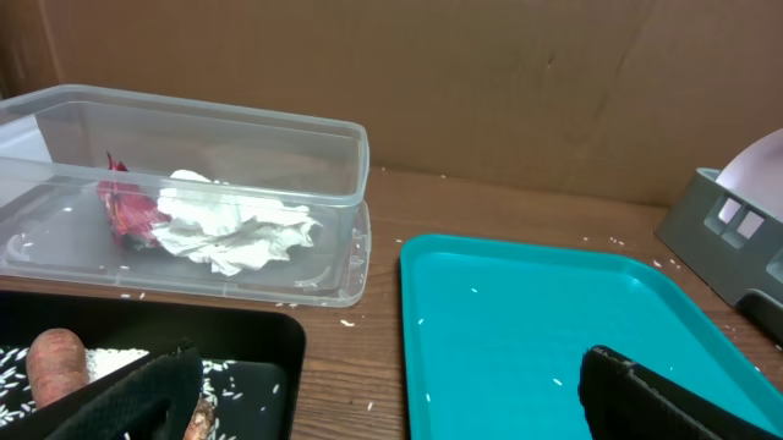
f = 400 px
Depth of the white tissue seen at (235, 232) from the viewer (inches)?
About 13 inches.
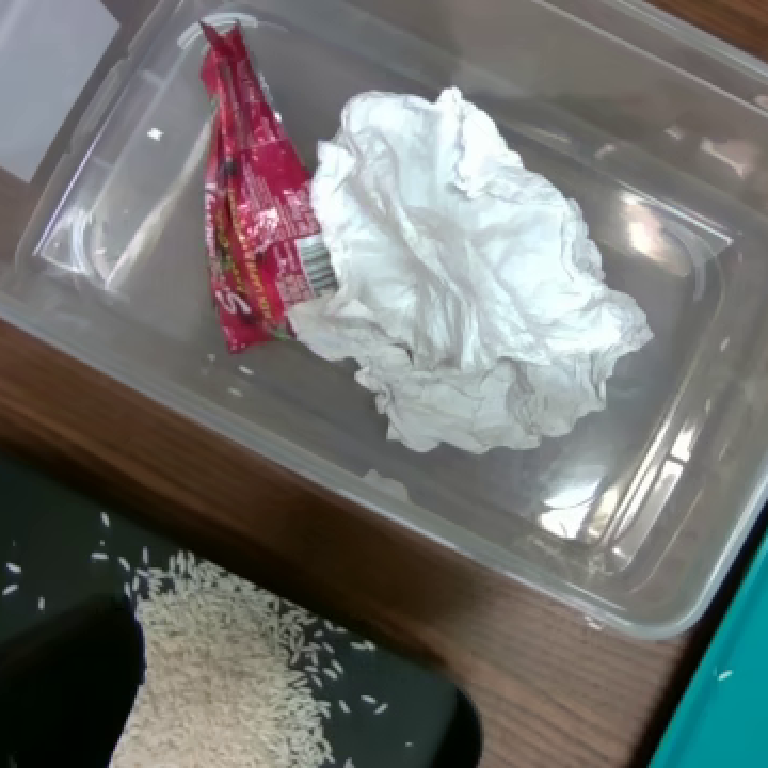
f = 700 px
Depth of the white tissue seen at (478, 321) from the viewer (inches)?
About 11 inches.
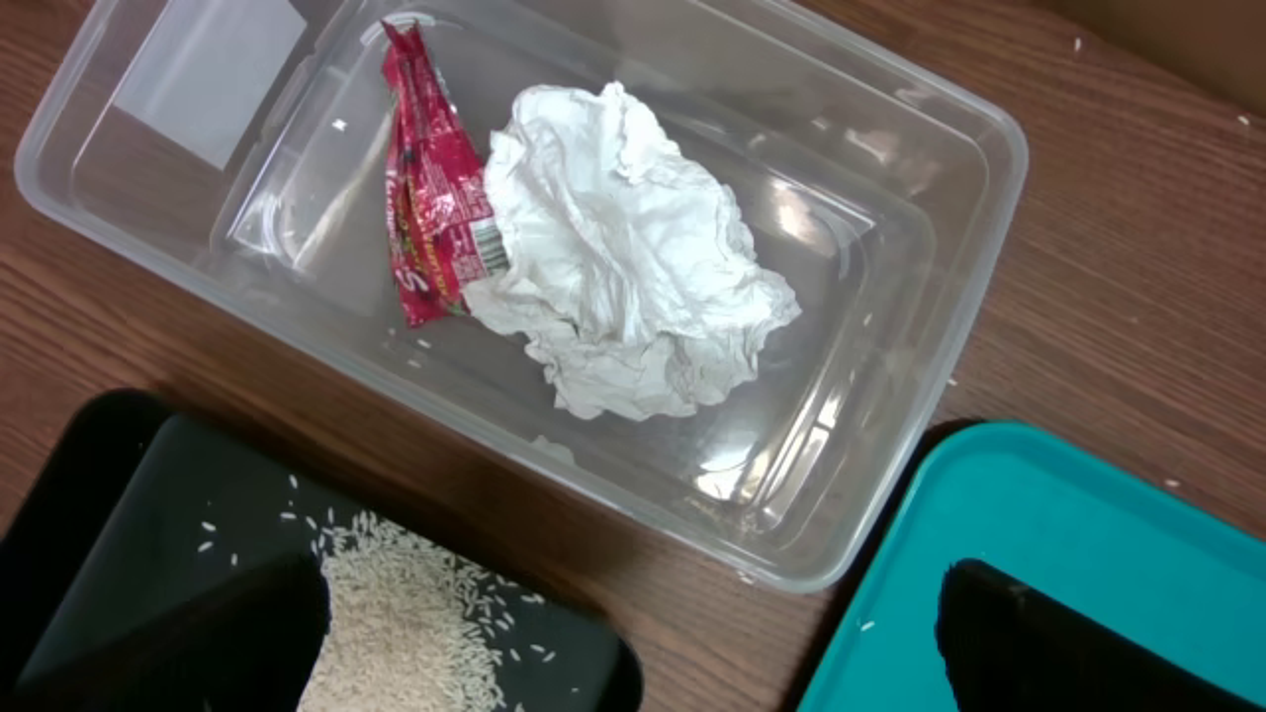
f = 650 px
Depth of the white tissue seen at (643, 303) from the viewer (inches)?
About 11 inches.
